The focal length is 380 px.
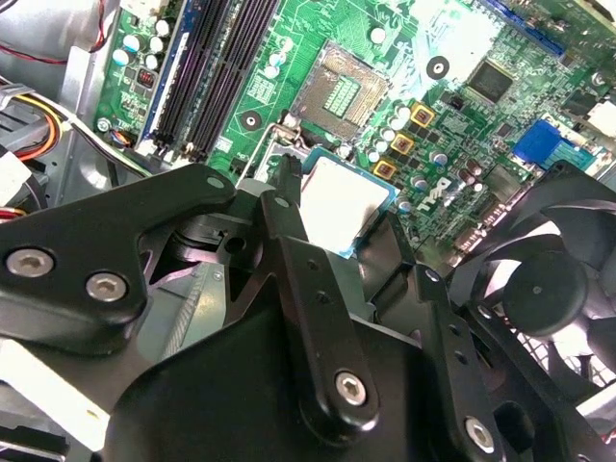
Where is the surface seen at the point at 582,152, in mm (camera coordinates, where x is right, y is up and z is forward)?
(146, 40, 200)

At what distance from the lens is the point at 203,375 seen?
0.202 ft

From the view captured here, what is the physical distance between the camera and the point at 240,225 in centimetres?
10.8

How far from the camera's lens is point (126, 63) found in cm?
19.4

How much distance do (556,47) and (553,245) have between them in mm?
99

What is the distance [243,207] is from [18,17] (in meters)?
0.197

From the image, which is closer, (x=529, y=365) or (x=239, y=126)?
(x=529, y=365)

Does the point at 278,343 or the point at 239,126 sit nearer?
the point at 278,343

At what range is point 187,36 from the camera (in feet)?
0.583

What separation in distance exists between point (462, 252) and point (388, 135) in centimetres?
10.6

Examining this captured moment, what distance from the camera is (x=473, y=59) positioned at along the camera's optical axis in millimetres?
199

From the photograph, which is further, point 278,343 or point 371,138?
point 371,138

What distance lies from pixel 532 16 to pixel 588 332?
0.132 metres

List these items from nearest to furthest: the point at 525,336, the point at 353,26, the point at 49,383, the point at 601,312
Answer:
the point at 49,383, the point at 601,312, the point at 525,336, the point at 353,26

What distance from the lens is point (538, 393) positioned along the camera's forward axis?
9.6 cm

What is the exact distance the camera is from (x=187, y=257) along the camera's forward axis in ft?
0.345

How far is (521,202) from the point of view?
185 mm

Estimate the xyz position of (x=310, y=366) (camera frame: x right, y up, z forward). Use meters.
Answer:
(0.001, -0.024, 0.065)

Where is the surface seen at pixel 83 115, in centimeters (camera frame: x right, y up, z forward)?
(-13.1, 6.5, 22.0)

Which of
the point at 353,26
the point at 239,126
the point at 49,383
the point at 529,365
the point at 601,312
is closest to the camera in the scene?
the point at 49,383

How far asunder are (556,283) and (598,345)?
1.01 inches

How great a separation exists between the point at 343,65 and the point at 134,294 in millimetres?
171

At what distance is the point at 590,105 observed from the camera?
0.638 ft
